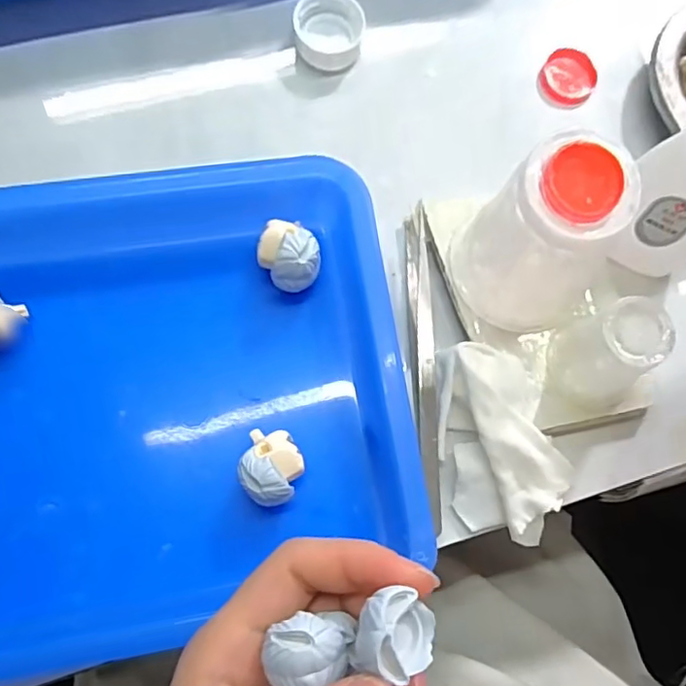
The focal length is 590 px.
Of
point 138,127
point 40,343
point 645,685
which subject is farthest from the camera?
point 645,685

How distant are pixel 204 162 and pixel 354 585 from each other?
19.8 centimetres

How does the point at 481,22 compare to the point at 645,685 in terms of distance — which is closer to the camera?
the point at 481,22

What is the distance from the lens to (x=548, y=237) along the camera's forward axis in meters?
0.208

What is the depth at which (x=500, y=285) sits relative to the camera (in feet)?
0.789

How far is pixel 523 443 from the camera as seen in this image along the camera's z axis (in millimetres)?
226

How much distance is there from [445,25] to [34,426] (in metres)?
0.254

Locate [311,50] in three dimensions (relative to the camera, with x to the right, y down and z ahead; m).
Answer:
(-0.013, -0.122, 0.295)

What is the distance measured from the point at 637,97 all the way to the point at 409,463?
0.212m

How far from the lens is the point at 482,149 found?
0.292 metres

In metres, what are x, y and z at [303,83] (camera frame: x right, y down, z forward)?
(-0.017, -0.109, 0.296)

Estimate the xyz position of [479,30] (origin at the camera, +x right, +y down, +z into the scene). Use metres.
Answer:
(0.063, -0.137, 0.309)

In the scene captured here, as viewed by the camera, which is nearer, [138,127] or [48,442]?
[48,442]

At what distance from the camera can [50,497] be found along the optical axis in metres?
0.227

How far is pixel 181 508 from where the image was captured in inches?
8.96

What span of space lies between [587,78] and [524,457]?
186 mm

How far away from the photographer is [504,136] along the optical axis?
295 millimetres

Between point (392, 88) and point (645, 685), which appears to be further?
point (645, 685)

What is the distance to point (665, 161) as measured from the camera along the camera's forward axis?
237 millimetres

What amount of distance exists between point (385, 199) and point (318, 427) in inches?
4.20

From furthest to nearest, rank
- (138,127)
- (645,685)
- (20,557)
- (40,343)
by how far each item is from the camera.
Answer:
(645,685), (138,127), (40,343), (20,557)

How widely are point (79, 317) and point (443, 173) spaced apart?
6.64 inches

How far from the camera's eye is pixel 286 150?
287mm
